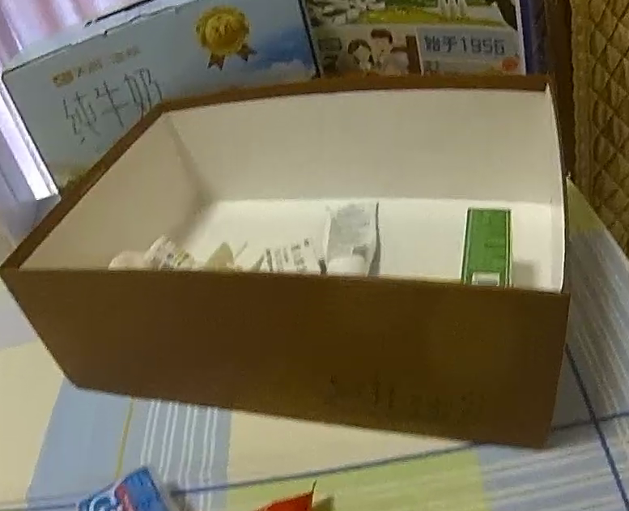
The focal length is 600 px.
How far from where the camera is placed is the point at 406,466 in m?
0.324

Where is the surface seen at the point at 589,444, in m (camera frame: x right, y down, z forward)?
(0.160, 0.099, 0.309)

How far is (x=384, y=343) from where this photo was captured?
296mm

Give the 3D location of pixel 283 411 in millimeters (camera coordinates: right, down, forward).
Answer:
(-19, 96, 364)

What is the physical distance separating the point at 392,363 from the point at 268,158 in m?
0.293

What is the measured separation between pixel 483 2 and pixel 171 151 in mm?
315

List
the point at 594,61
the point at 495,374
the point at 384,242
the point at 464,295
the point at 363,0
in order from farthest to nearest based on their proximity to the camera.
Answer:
the point at 594,61 → the point at 363,0 → the point at 384,242 → the point at 495,374 → the point at 464,295

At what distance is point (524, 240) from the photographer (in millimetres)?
459

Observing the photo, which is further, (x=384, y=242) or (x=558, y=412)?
(x=384, y=242)

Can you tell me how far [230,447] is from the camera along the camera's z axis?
1.177ft

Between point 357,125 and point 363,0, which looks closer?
point 357,125

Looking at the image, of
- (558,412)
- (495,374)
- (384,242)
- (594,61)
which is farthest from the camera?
(594,61)

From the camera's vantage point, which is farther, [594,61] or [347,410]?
[594,61]

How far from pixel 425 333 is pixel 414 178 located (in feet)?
0.844

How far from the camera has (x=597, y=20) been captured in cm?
56.7

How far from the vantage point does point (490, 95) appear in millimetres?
444

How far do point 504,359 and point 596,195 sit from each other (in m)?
0.472

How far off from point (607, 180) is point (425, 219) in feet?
0.983

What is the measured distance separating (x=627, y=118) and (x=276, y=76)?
1.293 ft

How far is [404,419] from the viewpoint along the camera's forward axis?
1.087ft

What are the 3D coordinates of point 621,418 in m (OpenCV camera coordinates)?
(0.184, 0.087, 0.317)

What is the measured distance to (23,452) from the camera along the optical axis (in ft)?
1.276

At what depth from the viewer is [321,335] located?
306mm
